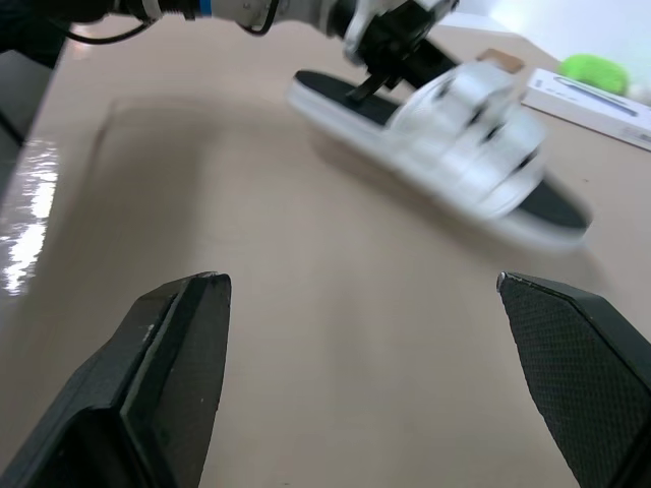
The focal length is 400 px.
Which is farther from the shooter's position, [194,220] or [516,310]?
[194,220]

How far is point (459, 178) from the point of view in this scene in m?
0.249

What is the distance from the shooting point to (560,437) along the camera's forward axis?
0.249 ft

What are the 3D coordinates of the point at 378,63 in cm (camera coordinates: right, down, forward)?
(4.1, -13.8, 30.1)

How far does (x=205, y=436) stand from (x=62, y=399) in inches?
1.09

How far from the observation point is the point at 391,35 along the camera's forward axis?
0.924ft

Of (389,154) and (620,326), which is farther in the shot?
(389,154)

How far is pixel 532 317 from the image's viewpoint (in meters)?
0.089

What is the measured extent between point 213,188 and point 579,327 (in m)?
0.276

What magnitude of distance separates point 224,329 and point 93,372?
3.6 cm

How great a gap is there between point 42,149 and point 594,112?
1.997 feet

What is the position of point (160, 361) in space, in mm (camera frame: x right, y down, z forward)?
(-25, 18, 61)

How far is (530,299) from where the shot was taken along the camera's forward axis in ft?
0.294

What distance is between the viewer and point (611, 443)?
2.47 inches

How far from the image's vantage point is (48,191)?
0.907ft

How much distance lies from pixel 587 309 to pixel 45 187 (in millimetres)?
326

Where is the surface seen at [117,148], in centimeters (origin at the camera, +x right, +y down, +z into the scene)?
(-17.1, -7.8, 32.2)

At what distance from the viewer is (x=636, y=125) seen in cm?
48.8

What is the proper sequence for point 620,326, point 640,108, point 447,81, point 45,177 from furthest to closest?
point 640,108 → point 45,177 → point 447,81 → point 620,326

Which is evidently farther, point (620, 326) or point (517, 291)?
point (517, 291)

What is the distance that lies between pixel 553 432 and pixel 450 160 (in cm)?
19.8

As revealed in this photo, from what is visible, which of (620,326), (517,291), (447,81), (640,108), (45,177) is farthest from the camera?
(640,108)

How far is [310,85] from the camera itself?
31.8 cm
